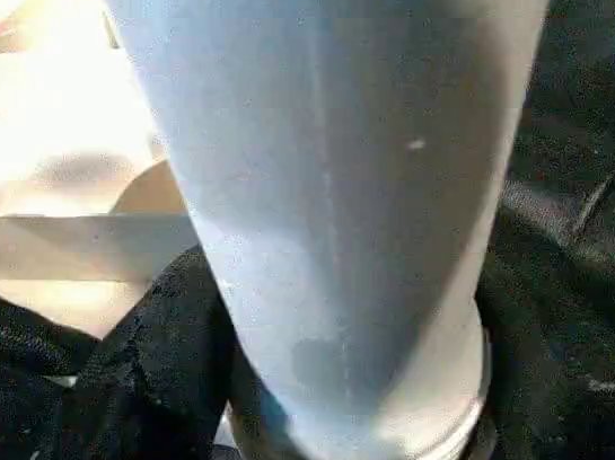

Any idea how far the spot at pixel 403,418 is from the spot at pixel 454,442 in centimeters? Somewhere around 1.3 cm.
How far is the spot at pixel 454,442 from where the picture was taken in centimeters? Maybe 7.9 cm.
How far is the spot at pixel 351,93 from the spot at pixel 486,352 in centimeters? Around 5.8 cm.
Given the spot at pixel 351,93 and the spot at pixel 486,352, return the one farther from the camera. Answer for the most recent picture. Looks like the spot at pixel 486,352.
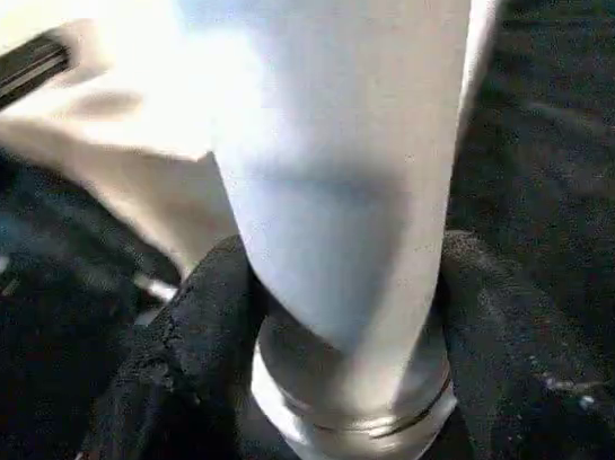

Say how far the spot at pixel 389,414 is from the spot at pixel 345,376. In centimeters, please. My estimate is 1.5 cm.
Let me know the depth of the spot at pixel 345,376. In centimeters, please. Approximately 9.2 cm.
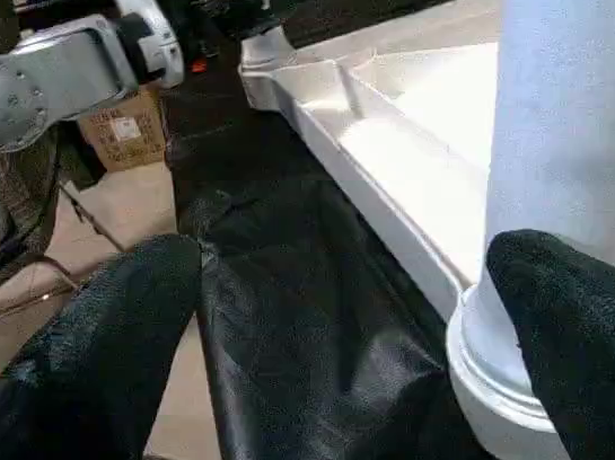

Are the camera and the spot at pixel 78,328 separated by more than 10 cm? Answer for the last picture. No.
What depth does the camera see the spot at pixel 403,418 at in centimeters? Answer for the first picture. I'd estimate 7.5 cm.
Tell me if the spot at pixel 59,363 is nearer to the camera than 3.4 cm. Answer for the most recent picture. No.
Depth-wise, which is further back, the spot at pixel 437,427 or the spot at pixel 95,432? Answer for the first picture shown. It's the spot at pixel 437,427.
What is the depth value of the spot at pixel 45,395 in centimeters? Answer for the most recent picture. Maybe 5.8 cm.
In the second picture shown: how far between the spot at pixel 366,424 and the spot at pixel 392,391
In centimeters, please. Estimated: 1.1 cm.
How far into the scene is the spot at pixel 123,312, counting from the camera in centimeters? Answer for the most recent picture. Looks like 7.3 cm.
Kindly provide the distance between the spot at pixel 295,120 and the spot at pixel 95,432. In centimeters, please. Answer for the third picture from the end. The distance is about 4.5 cm.
